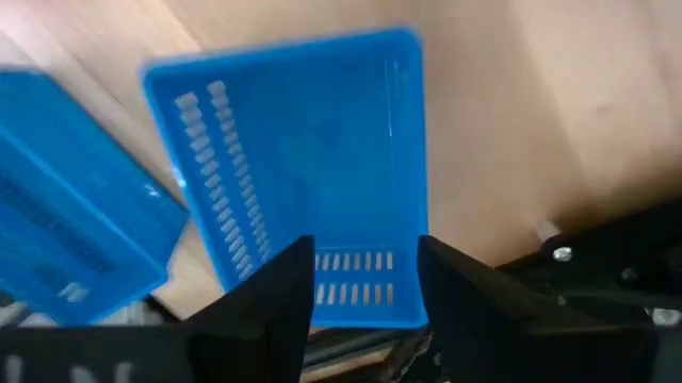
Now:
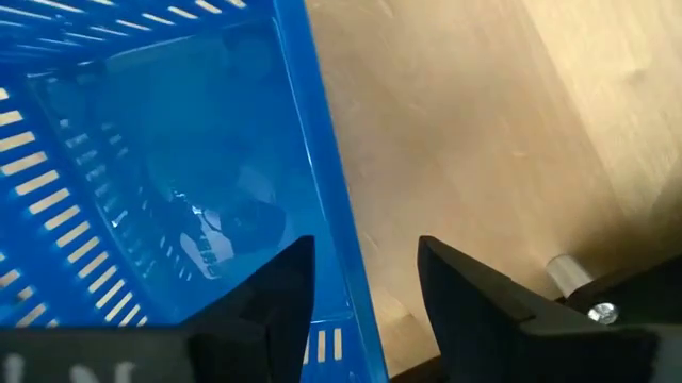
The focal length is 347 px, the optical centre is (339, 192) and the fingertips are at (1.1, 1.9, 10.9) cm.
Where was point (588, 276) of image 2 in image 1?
[558, 231]
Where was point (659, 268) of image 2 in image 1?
[601, 229]
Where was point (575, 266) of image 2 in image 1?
[552, 226]
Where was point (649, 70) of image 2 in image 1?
[611, 107]
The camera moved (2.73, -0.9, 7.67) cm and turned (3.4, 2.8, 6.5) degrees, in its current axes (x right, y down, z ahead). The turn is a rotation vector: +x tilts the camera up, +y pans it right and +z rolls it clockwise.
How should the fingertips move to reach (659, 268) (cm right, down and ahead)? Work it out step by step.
Same point in image 1: (601, 229)
Lens distortion: small
Without the rotation = (601, 229) rotated by (-3.4, -2.8, -6.5) degrees = (580, 220)
Parallax in x = 580 - 659 = -79 px
Pixels from centre = 580 - 339 = 241 px
Depth = (focal length × move right - pixels from centre × move ahead) / parallax = (347 × 2.73 - 241 × 7.67) / (-79) = (947.31 - 1848.47) / (-79) = -901.16 / (-79) = 11.4 cm
Right of the camera = (x - centre x) × depth / focal length = (659 - 339) × 11.4 / 347 = 10.5 cm
Down from the camera = (y - centre y) × depth / focal length = (268 - 192) × 11.4 / 347 = 2.5 cm
From the fingertips = (right, down, depth) - fingertips = (10.5, 2.5, 11.4) - (1.1, 1.9, 10.9) = (9.4, 0.6, 0.5) cm
Between the fingers? no
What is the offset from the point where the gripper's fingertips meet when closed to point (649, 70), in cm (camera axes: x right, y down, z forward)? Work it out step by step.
Same point in image 1: (611, 107)
Lens distortion: small
Without the rotation = (611, 107) rotated by (-3.4, -2.8, -6.5) degrees = (571, 103)
Parallax in x = 571 - 649 = -78 px
Pixels from centre = 571 - 339 = 232 px
Depth = (focal length × move right - pixels from centre × move ahead) / parallax = (347 × 2.73 - 232 × 7.67) / (-78) = (947.31 - 1779.44) / (-78) = -832.13 / (-78) = 10.7 cm
Right of the camera = (x - centre x) × depth / focal length = (649 - 339) × 10.7 / 347 = 9.6 cm
Down from the camera = (y - centre y) × depth / focal length = (70 - 192) × 10.7 / 347 = -3.8 cm
From the fingertips = (right, down, depth) - fingertips = (9.6, -3.8, 10.7) - (1.1, 1.9, 10.9) = (8.5, -5.7, -0.2) cm
Between the fingers? no
